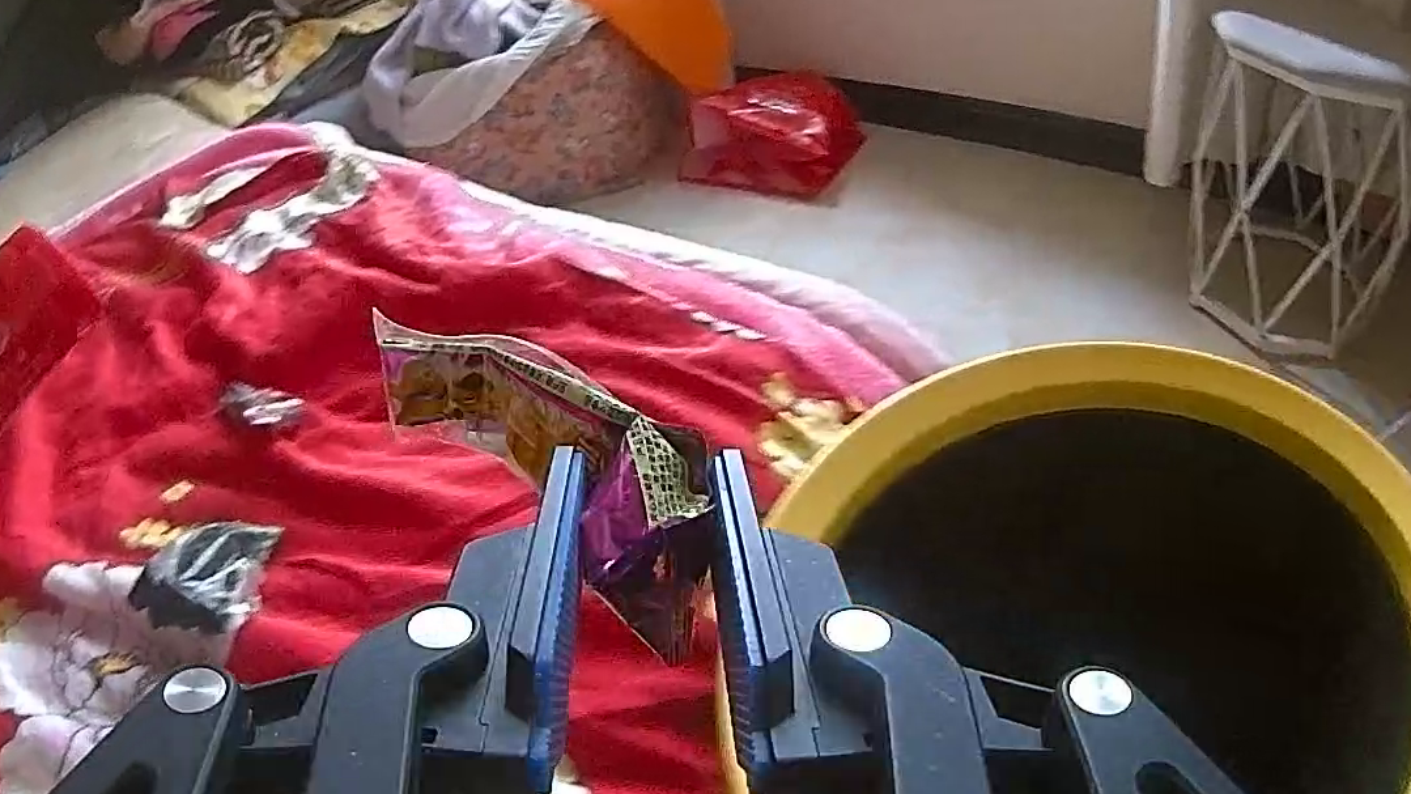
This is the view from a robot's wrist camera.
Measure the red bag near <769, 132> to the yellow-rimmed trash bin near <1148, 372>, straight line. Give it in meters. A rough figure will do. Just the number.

1.27

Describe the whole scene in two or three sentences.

A black gripper with blue pads is positioned around a colorful wrapper, with a red floral blanket beneath and a yellow-rimmed bin on the right. Behind the blanket are a patterned rounded item with cloth on it, something orange, and a shiny red bag on a pale floor. A white stool-like piece with a wire frame stands near the wall at the upper right.

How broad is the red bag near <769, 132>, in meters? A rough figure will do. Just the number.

0.36

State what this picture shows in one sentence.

A two-jaw gripper is at a crumpled wrapper above a red patterned blanket, next to a round yellow-rimmed bin.

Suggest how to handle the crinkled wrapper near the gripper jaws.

Pinch it gently but firmly between the jaws, since it is thin and flexible and could slip or fold.

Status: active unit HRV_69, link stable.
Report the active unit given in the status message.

HRV_69

